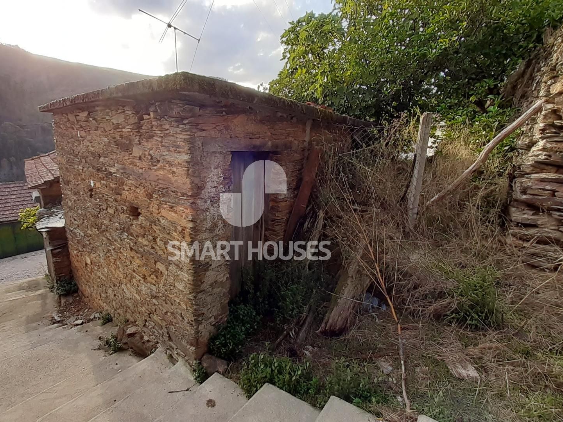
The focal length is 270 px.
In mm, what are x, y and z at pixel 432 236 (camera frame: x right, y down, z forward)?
(1828, 323, 3641)

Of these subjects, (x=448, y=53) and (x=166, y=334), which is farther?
(x=448, y=53)

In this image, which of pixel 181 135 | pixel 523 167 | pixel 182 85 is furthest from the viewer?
pixel 523 167

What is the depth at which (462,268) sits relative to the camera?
10.7 feet

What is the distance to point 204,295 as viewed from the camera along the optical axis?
2.82 metres

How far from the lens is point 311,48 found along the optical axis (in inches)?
239

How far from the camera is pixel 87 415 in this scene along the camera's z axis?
2.34 metres

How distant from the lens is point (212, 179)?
105 inches

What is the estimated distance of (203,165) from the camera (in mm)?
2520

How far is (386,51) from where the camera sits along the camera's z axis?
17.2 feet

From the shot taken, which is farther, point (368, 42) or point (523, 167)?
point (368, 42)

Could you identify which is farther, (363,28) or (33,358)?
(363,28)

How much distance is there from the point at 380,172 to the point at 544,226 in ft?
5.93

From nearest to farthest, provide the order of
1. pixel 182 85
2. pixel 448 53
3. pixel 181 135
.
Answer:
pixel 182 85 < pixel 181 135 < pixel 448 53

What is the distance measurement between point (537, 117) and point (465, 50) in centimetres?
200

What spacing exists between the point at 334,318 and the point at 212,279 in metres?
1.47

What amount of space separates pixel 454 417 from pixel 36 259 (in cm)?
1505

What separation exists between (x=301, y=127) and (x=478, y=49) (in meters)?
3.52

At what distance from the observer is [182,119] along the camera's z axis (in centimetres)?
237

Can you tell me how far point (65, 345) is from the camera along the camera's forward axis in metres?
3.50

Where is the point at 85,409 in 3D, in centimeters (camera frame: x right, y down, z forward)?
(-191, 192, 241)

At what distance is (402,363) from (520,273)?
1719 millimetres

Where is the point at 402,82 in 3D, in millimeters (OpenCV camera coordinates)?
(2187, -2399, 5394)
